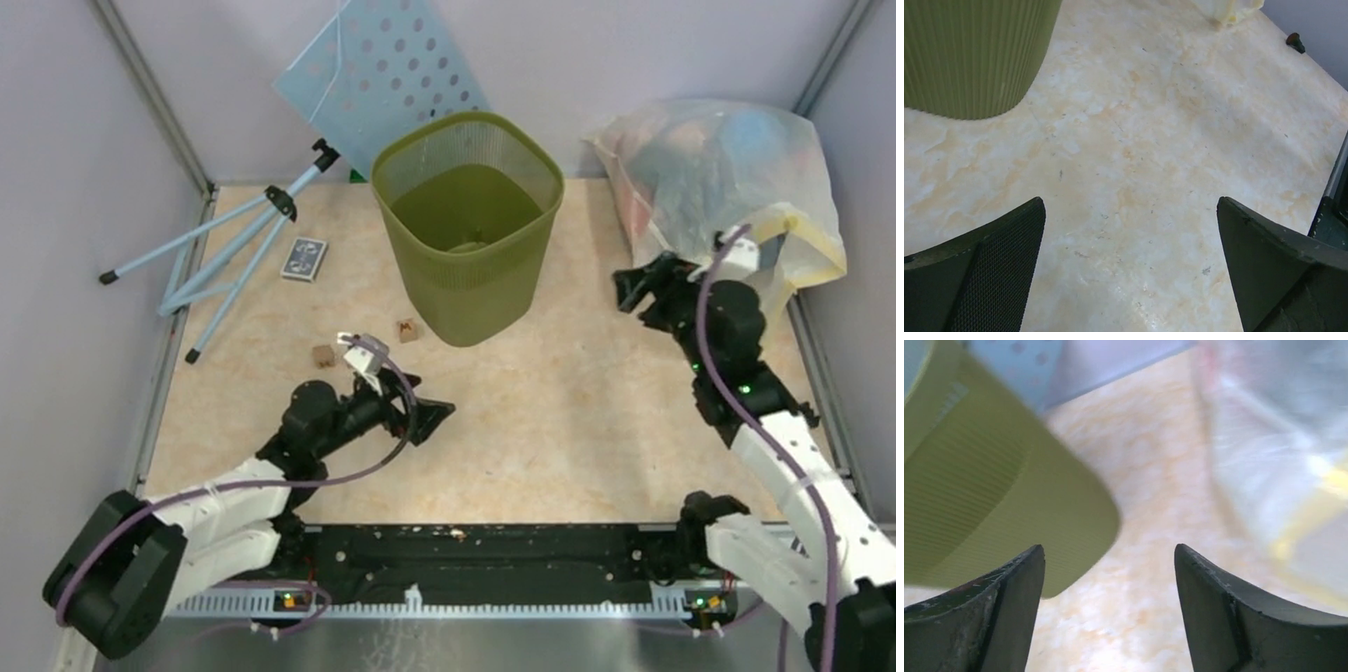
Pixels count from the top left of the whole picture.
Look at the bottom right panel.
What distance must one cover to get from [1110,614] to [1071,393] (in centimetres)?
45.1

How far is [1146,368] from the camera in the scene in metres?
0.544

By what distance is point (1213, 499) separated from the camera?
1.258 feet

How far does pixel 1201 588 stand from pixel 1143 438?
0.402m

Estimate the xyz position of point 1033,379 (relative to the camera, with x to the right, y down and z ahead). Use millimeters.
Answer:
(-168, -231, 542)

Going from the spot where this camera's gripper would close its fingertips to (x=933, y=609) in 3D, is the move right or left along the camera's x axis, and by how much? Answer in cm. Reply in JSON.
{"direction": "left", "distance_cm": 3.7}

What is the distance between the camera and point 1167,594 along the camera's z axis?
0.363m

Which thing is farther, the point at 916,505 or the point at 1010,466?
the point at 1010,466

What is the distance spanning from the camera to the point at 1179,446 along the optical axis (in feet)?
1.446

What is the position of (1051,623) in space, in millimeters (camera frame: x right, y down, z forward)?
(-107, 169, 426)

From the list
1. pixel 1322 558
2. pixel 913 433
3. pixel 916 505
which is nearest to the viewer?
pixel 913 433

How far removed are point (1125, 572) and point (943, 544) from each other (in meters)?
0.222

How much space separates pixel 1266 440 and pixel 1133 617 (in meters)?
0.254

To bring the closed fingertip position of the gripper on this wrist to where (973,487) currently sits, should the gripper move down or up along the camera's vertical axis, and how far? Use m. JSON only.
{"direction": "up", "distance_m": 0.036}

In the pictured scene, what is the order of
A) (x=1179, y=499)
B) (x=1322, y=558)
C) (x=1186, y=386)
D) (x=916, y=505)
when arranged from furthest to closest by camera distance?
(x=1186, y=386), (x=1179, y=499), (x=1322, y=558), (x=916, y=505)

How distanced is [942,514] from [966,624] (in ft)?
0.666

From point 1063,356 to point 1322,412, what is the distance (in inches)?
18.54

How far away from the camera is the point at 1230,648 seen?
77 mm

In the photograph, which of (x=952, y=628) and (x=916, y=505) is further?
(x=916, y=505)

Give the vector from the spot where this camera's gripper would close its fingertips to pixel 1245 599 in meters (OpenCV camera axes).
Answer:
(0.041, 0.004, -0.068)

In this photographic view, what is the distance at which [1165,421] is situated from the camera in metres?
0.472

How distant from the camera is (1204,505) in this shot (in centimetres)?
38.5

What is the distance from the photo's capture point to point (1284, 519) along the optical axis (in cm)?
20.8

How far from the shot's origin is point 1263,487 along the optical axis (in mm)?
230

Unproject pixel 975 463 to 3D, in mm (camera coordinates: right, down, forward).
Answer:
(-116, -33, 226)

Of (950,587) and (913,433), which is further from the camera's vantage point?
(950,587)

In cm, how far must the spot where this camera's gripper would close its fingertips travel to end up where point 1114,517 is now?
25.9
